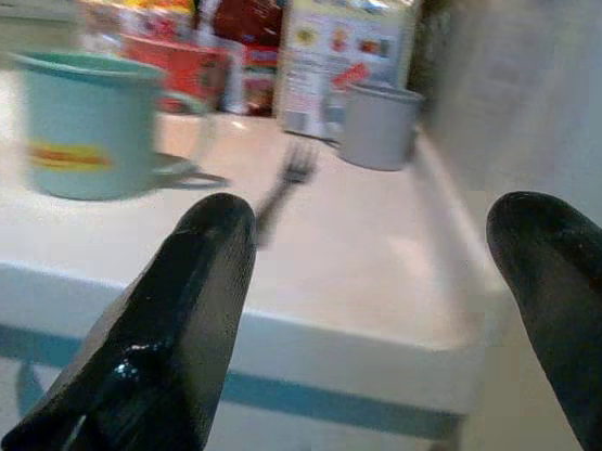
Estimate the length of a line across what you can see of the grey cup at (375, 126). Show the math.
Real size ≈ 7.9 cm
Edges: (344, 121), (414, 133)
Apparent size = √((414 - 344)² + (133 - 121)²) = 71 px
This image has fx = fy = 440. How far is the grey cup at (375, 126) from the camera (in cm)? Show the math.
Depth = focal length · real size / apparent size = 440 · 7.9 / 71 = 49.0 cm
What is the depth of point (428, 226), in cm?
33.9
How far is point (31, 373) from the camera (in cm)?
22.5
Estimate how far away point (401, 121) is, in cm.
44.4
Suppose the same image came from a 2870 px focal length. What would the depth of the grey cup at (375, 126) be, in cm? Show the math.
Depth = focal length · real size / apparent size = 2870 · 7.9 / 71 = 319.3 cm
